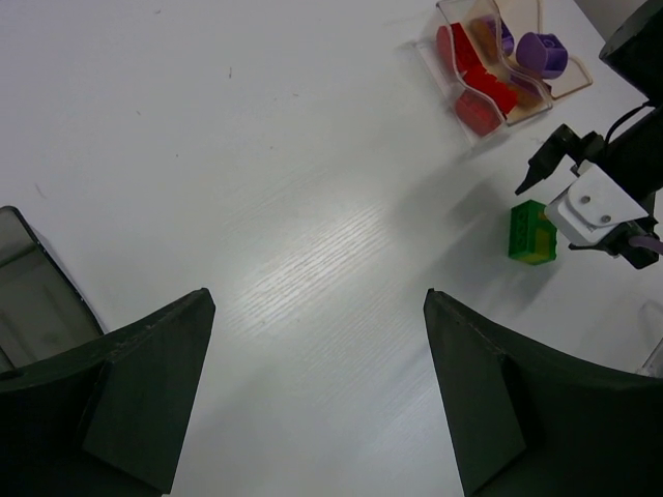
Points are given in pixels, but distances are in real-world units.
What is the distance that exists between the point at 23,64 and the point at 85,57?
0.162 feet

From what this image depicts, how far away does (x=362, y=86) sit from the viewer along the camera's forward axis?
0.463 metres

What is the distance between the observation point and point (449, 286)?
1.421ft

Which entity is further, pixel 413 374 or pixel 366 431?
pixel 413 374

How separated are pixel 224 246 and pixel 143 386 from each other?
28.3 cm

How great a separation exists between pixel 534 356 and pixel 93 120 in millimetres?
407

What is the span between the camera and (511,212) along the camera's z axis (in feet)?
1.585

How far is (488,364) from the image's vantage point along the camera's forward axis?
0.089m

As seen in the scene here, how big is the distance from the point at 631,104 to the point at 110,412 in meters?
0.762

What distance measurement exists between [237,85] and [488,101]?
0.876ft

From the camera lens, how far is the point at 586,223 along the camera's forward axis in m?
0.307

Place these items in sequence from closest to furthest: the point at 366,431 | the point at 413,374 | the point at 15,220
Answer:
the point at 15,220, the point at 366,431, the point at 413,374

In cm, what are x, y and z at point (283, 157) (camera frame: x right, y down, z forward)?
(-5.3, -9.2, 41.1)

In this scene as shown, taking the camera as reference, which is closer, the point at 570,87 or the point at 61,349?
the point at 61,349

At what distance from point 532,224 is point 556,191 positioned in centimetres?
10.3

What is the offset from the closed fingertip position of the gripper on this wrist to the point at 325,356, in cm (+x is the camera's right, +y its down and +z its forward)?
(-0.2, 8.1, 22.6)

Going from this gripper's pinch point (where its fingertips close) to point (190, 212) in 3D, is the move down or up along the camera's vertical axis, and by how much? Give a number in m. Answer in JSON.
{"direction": "up", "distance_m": 0.052}

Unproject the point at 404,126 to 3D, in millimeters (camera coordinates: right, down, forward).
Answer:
(80, -141, 467)

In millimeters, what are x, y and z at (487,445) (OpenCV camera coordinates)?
(34, 45, 91)

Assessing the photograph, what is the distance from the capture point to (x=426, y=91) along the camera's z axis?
490 millimetres

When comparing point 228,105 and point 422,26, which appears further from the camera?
point 422,26

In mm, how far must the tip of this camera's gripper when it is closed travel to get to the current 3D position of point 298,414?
244

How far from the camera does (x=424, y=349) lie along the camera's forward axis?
406mm

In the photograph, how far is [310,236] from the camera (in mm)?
400

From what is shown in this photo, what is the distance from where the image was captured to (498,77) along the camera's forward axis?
517mm

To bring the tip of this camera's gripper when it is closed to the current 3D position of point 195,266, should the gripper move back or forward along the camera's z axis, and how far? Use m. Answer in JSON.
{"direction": "forward", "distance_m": 0.211}

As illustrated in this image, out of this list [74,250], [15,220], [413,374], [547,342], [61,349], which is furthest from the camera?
[547,342]
